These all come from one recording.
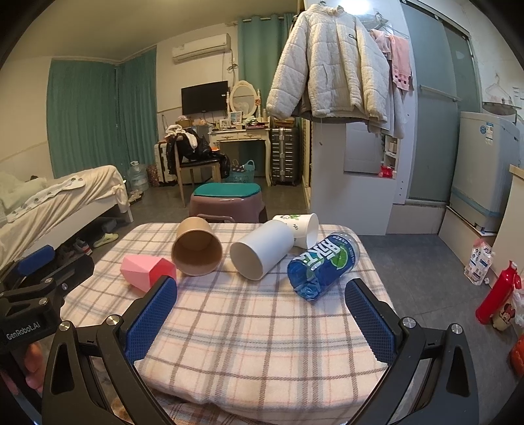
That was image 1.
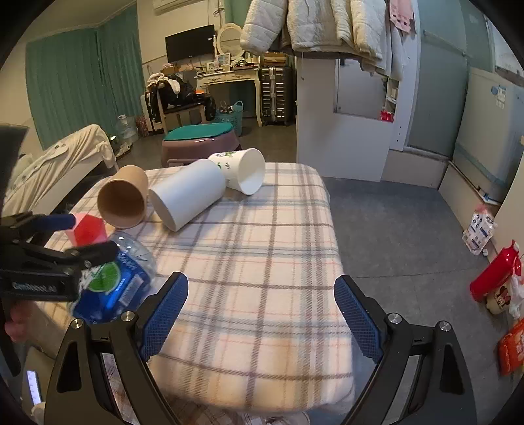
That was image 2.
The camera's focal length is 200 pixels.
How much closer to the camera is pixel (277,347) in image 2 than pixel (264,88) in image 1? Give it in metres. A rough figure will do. 2.1
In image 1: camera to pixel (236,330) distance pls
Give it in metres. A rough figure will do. 0.2
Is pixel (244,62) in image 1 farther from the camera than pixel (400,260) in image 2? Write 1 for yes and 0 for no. 1
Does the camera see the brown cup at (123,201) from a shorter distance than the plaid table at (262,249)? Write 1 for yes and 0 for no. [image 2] 0
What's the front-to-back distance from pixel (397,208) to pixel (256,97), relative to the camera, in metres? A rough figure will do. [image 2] 1.0
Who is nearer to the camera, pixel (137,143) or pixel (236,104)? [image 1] pixel (236,104)
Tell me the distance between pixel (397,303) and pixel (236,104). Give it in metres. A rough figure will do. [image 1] 2.8
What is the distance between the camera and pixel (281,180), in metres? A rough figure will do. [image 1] 2.4
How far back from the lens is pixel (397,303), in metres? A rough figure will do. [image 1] 0.8
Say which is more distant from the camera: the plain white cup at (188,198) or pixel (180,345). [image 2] plain white cup at (188,198)
